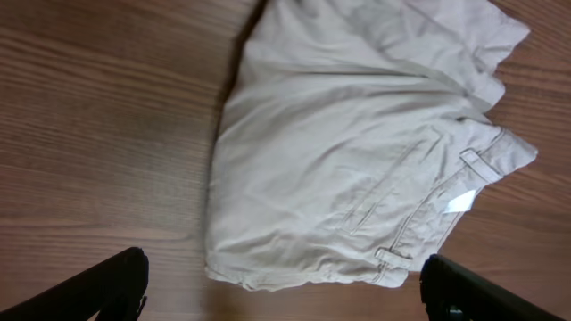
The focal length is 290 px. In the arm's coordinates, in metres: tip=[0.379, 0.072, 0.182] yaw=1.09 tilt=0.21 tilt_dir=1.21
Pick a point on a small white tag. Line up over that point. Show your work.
Small white tag: pixel (460, 204)
Spot straight below the gripper: (243, 119)
Gap right in the image: about 0.255 m
Gap up in the image: about -0.120 m
Image right, in the arm's axes = (cos(yaw), sin(yaw)) = (cos(1.09), sin(1.09)) = (0.462, 0.887)
Image up, in the arm's axes = (-sin(yaw), cos(yaw)) = (-0.887, 0.462)
Move = gap right * image right + gap up * image up = 0.255 * (0.462, 0.887) + (-0.120) * (-0.887, 0.462) = (0.224, 0.171) m
New position = tip + move = (0.379, 0.072) + (0.224, 0.171) = (0.603, 0.243) m
Length of the move = sqrt(0.224^2 + 0.171^2) = 0.282 m
Lined up to begin with (within 0.02 m)? 0.282 >= 0.02, so no
